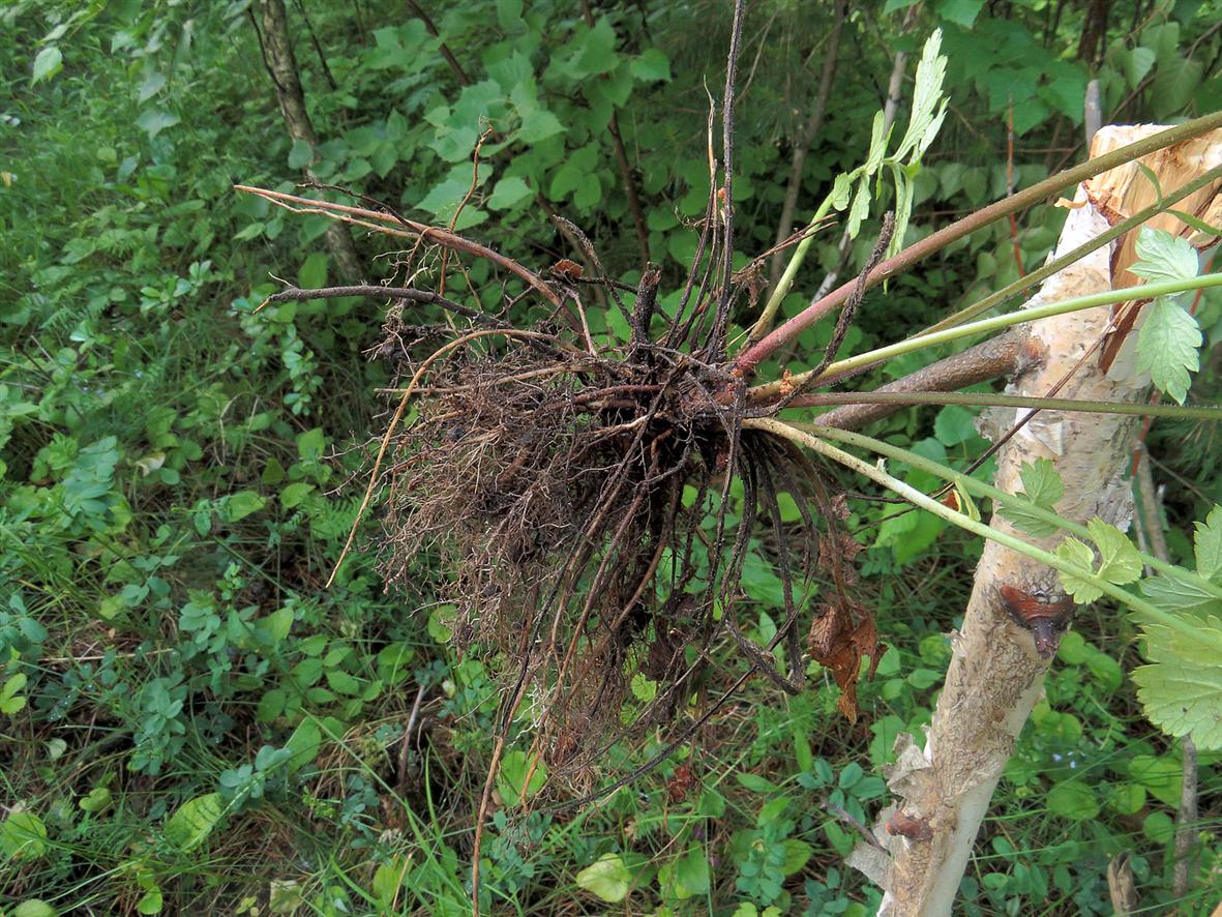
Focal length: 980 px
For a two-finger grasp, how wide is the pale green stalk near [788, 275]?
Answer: 0.4 cm
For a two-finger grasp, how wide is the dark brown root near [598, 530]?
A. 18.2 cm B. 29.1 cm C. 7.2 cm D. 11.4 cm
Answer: A
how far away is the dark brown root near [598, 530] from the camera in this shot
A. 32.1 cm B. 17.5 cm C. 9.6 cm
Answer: A
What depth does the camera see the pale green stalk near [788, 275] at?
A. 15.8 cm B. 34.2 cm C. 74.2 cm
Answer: B
